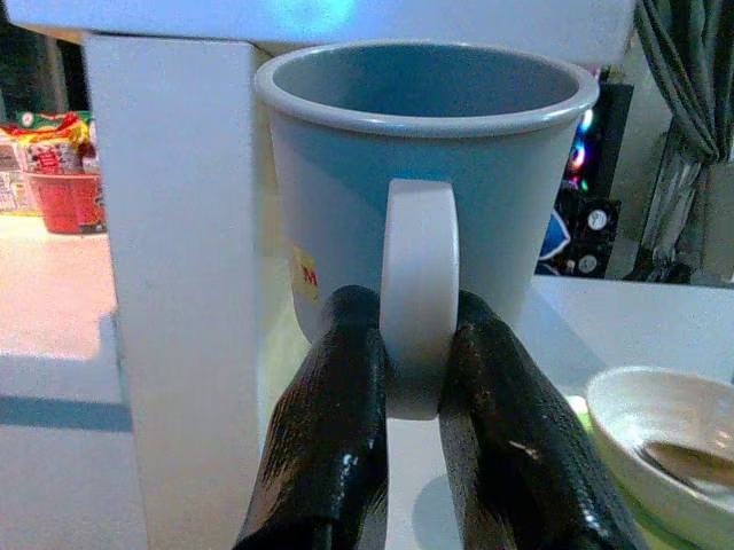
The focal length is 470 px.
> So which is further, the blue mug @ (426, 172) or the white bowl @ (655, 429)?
The white bowl
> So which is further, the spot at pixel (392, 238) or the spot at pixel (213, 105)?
The spot at pixel (213, 105)
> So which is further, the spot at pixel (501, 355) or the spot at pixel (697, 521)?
The spot at pixel (697, 521)
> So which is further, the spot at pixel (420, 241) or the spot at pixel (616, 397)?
The spot at pixel (616, 397)
